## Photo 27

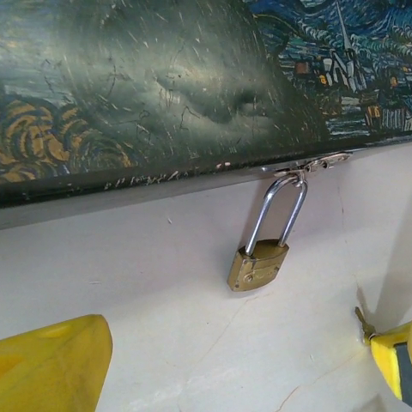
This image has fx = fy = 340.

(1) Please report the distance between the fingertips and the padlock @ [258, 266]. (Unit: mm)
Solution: Around 80 millimeters to the padlock @ [258, 266].
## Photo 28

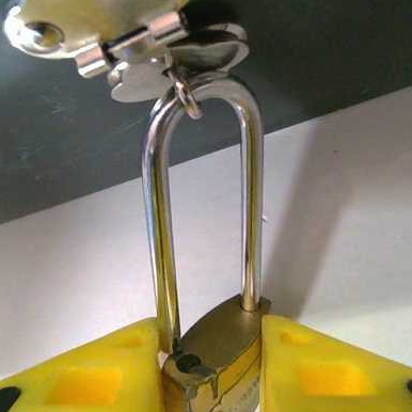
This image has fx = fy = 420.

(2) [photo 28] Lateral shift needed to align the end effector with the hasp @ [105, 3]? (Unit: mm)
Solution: It comes to 14 millimeters to the left.
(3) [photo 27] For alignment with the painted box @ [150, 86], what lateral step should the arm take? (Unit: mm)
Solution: Close to 28 millimeters to the left.
